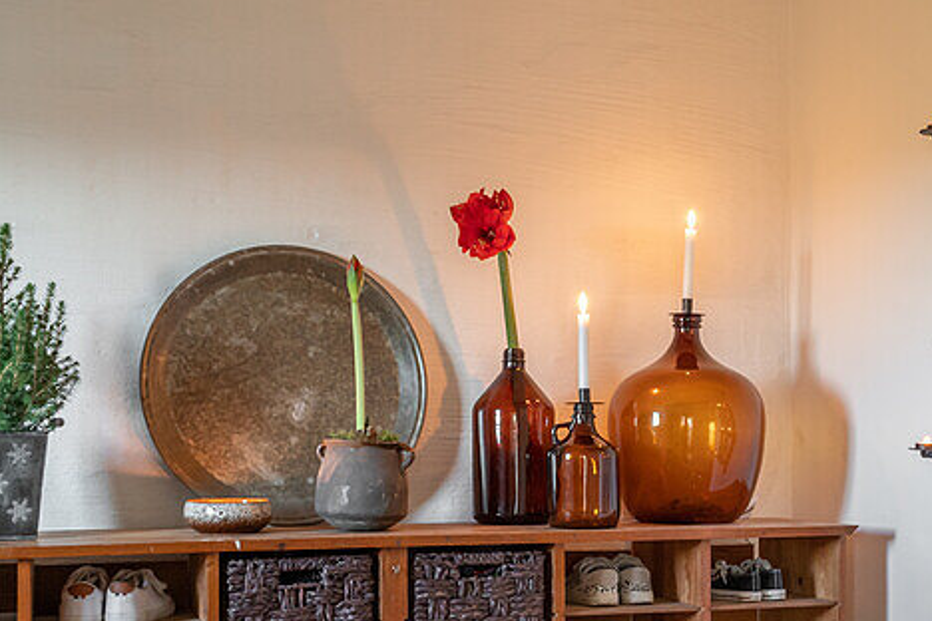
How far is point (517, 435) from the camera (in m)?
2.97
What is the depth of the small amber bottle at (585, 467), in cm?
292.6
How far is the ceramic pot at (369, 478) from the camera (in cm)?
273.8
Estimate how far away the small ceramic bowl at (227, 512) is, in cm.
269.1
